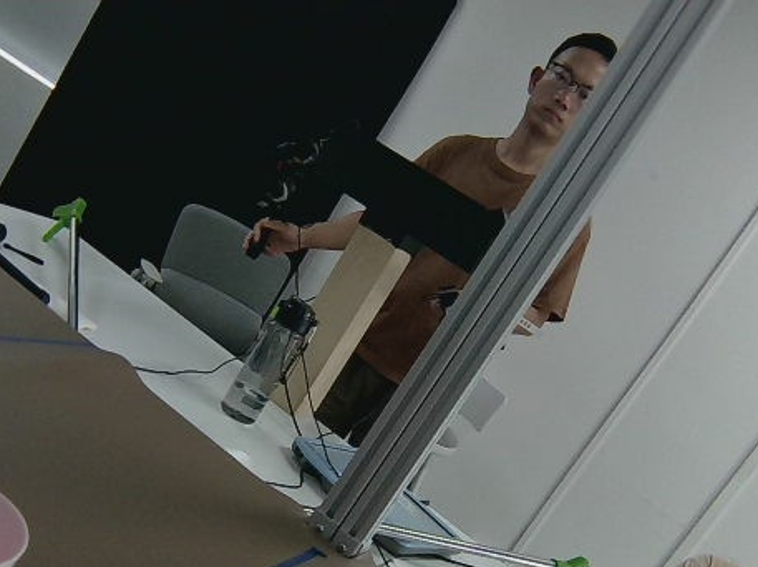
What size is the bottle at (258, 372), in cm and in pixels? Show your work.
Physical size ≈ 23.9 cm
Opposite edges: (229, 415), (306, 303)
Size in the image = √((306 − 229)² + (415 − 303)²) = 136 px
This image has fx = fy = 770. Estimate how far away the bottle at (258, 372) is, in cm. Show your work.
Distance = focal length × physical size / size in the image = 770 × 23.9 / 136 = 135.3 cm
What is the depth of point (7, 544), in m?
0.339
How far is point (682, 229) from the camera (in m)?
2.530
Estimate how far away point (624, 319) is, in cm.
259.6
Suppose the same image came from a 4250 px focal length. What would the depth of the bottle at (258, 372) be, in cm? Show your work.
Distance = focal length × physical size / size in the image = 4250 × 23.9 / 136 = 746.9 cm
